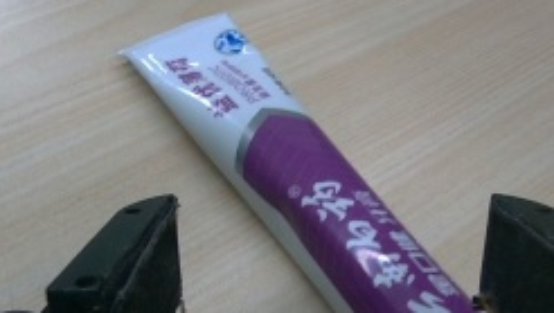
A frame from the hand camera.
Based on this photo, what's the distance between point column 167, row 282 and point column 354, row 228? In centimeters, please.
roughly 5.3 centimeters

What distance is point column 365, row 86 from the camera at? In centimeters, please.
roughly 19.1 centimeters

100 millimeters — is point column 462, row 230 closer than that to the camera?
nope

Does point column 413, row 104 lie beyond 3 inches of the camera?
yep

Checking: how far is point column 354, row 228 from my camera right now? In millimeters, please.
roughly 126 millimeters

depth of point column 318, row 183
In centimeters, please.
roughly 13.5 centimeters

